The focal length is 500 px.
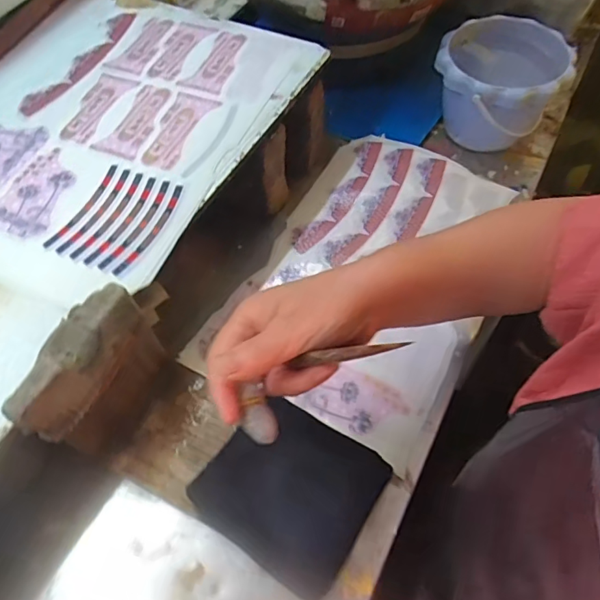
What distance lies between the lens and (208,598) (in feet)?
1.367

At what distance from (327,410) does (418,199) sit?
0.291 meters

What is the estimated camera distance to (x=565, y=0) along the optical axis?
711 millimetres

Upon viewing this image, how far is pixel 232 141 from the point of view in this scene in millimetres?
510

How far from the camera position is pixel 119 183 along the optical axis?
49.3cm

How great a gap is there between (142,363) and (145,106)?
0.945 ft

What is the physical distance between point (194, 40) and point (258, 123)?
0.590 feet

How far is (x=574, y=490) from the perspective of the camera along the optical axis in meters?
0.254

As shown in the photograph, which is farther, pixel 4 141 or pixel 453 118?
pixel 453 118

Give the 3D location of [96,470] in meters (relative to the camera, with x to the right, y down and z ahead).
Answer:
(-0.186, 0.156, 0.458)

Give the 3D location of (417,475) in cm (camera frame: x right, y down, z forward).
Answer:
(10.8, 16.1, 45.8)

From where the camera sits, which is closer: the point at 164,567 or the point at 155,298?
the point at 164,567

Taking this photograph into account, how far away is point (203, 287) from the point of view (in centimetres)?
62.3

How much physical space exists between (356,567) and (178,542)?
0.507ft

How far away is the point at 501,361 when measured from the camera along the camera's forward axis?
82.9 cm

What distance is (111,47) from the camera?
0.619 metres

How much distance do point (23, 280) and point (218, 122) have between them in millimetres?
247

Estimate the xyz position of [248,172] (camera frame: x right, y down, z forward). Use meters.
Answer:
(-0.058, -0.142, 0.554)

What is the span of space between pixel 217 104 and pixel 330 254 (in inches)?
8.25

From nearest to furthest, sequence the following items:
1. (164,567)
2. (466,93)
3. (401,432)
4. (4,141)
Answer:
(164,567), (401,432), (4,141), (466,93)

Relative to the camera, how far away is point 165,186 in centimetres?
48.4

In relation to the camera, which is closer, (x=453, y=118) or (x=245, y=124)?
(x=245, y=124)

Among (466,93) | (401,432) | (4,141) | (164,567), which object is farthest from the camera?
(466,93)
